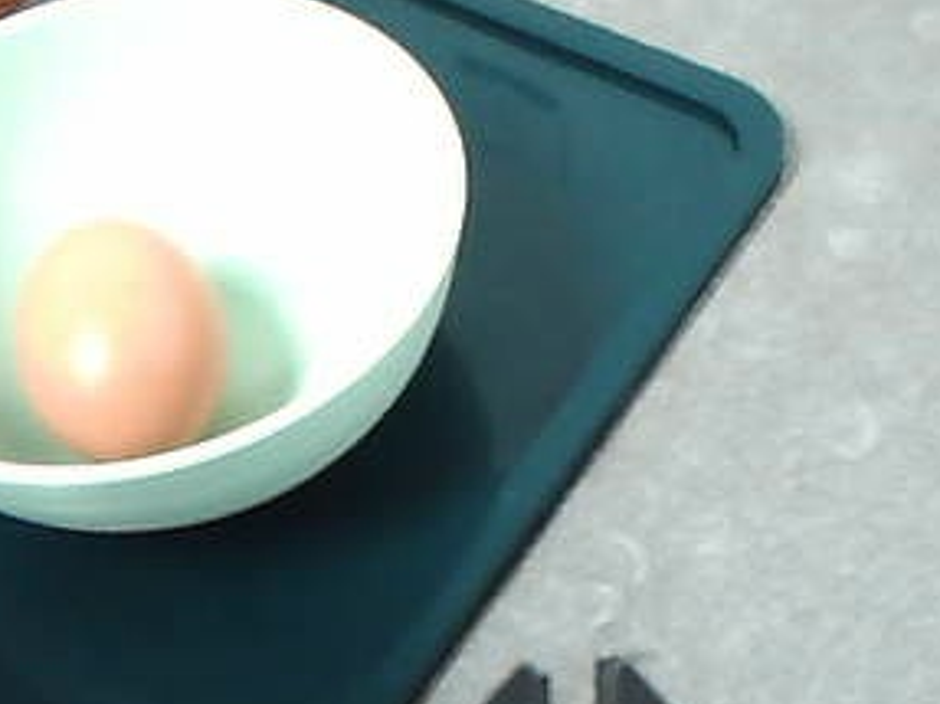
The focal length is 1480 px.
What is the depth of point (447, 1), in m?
0.415
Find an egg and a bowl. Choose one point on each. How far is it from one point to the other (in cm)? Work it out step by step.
Egg: at (122, 345), depth ≈ 29.3 cm
Bowl: at (230, 116), depth ≈ 33.6 cm
Difference in the image plane ≈ 5.4 cm
Depth difference = 33.6 − 29.3 = 4.3 cm
Straight-line distance = √(difference in the image plane² + depth difference²) = √(5.4² + 4.3²) = 6.9 cm
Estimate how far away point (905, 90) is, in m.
0.402
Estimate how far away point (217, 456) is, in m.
0.264
